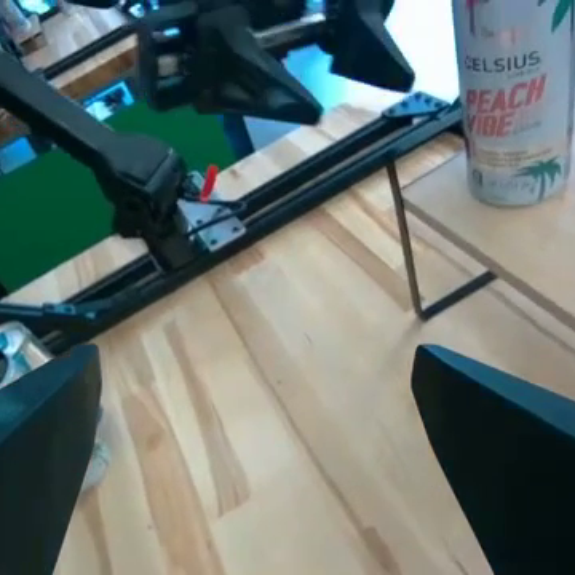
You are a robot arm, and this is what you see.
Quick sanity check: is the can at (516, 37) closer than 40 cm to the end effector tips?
Yes.

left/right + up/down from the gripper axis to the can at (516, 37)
Right: 12.7 cm / up: 8.0 cm.

